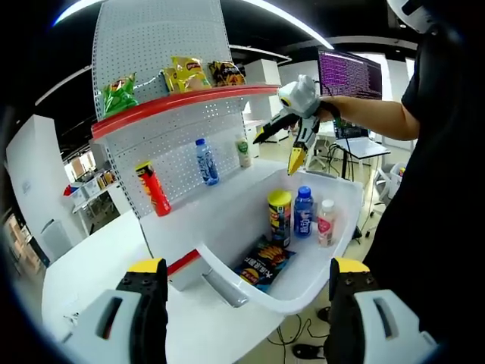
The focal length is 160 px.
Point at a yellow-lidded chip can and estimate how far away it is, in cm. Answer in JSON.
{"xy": [278, 217], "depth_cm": 45.5}
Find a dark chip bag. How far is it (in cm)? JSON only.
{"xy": [264, 265], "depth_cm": 42.9}
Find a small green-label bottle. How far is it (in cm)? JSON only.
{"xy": [243, 151], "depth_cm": 78.1}
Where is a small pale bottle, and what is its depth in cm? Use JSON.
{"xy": [326, 222], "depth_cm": 43.6}
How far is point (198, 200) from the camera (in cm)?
61.0
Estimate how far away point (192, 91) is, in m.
0.352
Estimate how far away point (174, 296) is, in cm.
39.5
